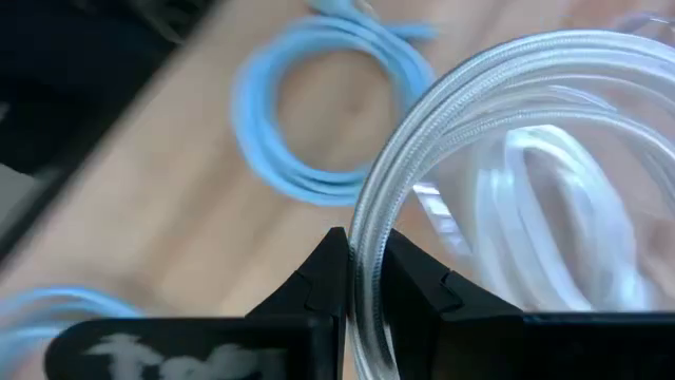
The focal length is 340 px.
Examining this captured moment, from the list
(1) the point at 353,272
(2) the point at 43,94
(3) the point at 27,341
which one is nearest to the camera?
(1) the point at 353,272

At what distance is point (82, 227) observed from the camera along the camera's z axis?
24.5cm

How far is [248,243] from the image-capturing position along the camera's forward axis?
0.815ft

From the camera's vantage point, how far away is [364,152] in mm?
260

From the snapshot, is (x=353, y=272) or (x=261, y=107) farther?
(x=261, y=107)

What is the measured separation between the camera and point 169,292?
0.788 feet

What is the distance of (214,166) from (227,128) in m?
0.030

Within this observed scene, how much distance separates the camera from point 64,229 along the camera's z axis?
0.801 ft

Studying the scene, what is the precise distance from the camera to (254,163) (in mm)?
257

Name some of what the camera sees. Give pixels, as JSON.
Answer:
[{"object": "white coiled cable", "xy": [423, 137]}]

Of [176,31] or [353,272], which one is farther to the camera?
[176,31]

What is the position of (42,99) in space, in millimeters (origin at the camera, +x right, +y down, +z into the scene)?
(-221, -67, 259)

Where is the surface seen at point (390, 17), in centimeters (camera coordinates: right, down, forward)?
(4.5, -13.7, 27.7)

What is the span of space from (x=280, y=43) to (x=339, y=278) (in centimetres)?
23.8

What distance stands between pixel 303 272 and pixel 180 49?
0.838ft

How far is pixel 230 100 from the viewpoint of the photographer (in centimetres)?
26.3

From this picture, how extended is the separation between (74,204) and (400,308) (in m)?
0.262

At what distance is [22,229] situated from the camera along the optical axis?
0.244 m
